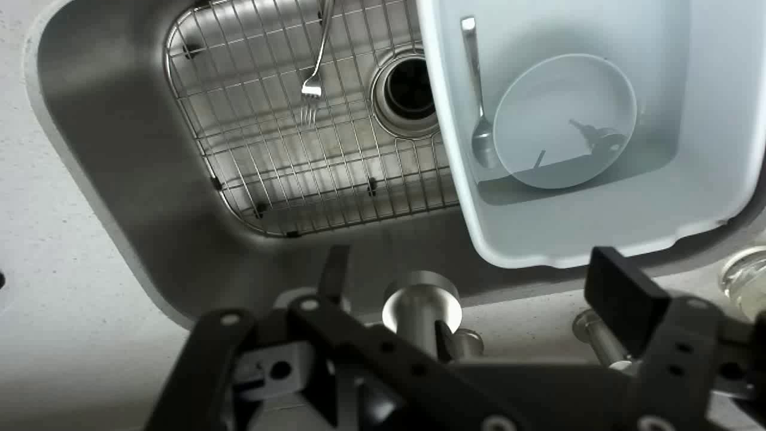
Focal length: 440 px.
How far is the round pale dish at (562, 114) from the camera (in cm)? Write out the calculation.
Real span ≈ 17.5 cm
Opposite edges: (533, 65), (595, 176)
Span in pixels = √((595 − 533)² + (176 − 65)²) = 127 px
Depth = focal length × real span ÷ span in pixels = 440 × 17.5 ÷ 127 = 60.6 cm
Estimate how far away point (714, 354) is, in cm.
9.0
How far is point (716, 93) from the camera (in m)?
0.488
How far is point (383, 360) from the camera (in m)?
0.087
